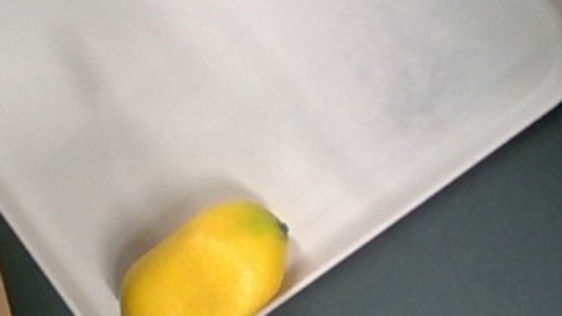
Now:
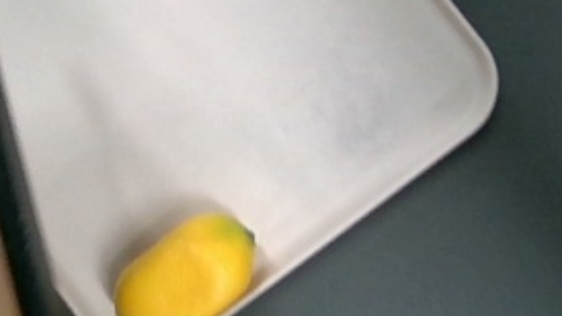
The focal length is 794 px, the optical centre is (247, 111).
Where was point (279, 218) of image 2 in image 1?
[318, 206]
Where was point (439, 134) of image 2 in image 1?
[512, 107]
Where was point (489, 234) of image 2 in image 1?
out of view
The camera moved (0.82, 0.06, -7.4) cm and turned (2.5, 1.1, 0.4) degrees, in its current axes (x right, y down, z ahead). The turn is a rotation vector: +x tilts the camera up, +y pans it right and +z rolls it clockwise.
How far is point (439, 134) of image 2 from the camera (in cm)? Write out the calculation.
In image 1: (512, 107)
Lens distortion: small
With the camera's turn undone = (512, 107) rotated by (-2.5, -1.1, -0.4) degrees = (495, 140)
Shift in x = 495 − 439 = 56 px
Pixels from centre = 495 − 247 = 248 px
Depth = (focal length × move right − pixels from centre × move ahead) / shift = (794 × 0.82 − 248 × (-7.4)) / 56 = (651.08 − (-1835.2)) / 56 = 2486.28 / 56 = 44.4 cm
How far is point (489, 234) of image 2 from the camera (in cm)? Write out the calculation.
In image 1: out of view, so can't triangulate
Depth by eye ≈ 43.5 cm
